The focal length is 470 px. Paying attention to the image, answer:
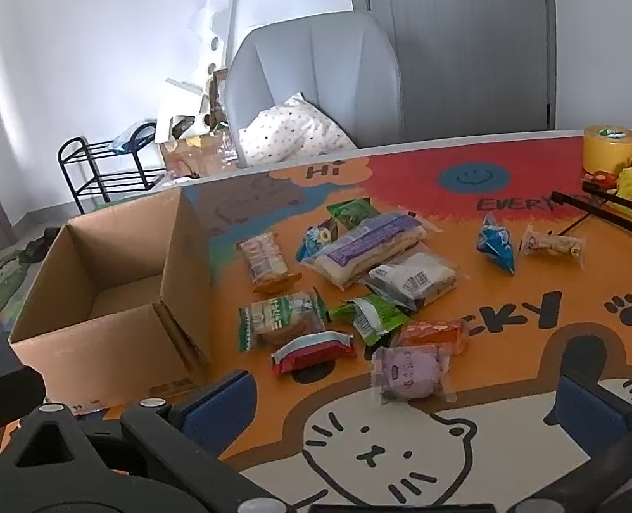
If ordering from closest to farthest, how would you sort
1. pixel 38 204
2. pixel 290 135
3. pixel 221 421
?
pixel 221 421
pixel 290 135
pixel 38 204

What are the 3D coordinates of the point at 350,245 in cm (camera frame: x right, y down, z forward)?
(3.3, -1.1, 45.2)

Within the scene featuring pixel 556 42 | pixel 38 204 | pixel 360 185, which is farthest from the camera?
pixel 38 204

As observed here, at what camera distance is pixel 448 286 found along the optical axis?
0.414 m

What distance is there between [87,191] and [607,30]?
8.780ft

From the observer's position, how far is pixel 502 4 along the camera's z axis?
1.709 meters

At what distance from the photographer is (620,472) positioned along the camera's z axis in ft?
0.185

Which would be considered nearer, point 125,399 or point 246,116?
point 125,399

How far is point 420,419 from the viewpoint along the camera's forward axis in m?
0.317

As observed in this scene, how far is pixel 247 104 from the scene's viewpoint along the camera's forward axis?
1.192 metres

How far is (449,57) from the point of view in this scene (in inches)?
74.88

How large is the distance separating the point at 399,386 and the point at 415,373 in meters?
0.015

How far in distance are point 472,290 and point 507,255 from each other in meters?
0.047

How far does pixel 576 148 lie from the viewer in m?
0.596

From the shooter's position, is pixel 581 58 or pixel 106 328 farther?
pixel 581 58

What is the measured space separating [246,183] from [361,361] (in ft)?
1.366

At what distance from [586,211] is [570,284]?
12.4cm

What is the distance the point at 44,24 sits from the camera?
6.656ft

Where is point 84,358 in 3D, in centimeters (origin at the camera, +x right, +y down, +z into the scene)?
(-19.1, 8.0, 34.6)

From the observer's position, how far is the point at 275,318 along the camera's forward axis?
0.408 m

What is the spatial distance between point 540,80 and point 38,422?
7.344ft

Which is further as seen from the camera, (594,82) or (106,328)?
(594,82)

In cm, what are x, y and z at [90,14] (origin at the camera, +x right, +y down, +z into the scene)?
(-120.2, -119.8, 198.1)
